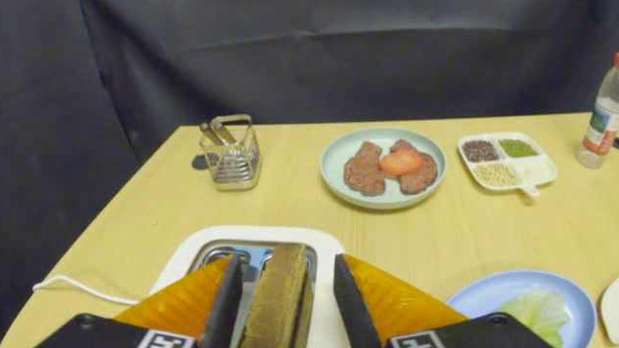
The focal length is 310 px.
Input: i need the depth for the blue plate @ (x=495, y=290)
A) 265 millimetres
B) 1037 millimetres
C) 2051 millimetres
D) 524 millimetres
Output: A) 265 millimetres
Input: Could you estimate how much farther the surface at (x=68, y=78) is from the camera than the surface at (x=380, y=308)?
A) 1231 millimetres
B) 449 millimetres
C) 743 millimetres
Output: B) 449 millimetres
Input: How far back from the lens is the pale plate @ (x=383, y=193)?
A) 446 millimetres
B) 804 millimetres
Output: A) 446 millimetres
Input: How far away from the viewer does the surface at (x=196, y=331) sit?
A) 42 millimetres
B) 84 millimetres
C) 11 millimetres
D) 21 millimetres
Output: B) 84 millimetres
